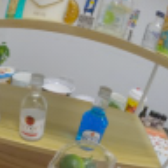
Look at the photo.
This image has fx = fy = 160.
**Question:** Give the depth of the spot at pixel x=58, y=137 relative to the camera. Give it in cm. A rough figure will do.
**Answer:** About 23 cm.

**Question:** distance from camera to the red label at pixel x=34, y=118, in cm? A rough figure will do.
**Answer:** About 19 cm.

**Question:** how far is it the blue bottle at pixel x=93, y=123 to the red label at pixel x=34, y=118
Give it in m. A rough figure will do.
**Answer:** About 0.08 m.

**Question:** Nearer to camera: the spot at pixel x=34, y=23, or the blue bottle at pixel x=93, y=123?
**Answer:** The spot at pixel x=34, y=23.

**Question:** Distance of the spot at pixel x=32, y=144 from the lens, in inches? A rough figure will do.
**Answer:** About 8 in.

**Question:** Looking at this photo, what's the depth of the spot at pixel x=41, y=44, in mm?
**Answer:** About 1936 mm.

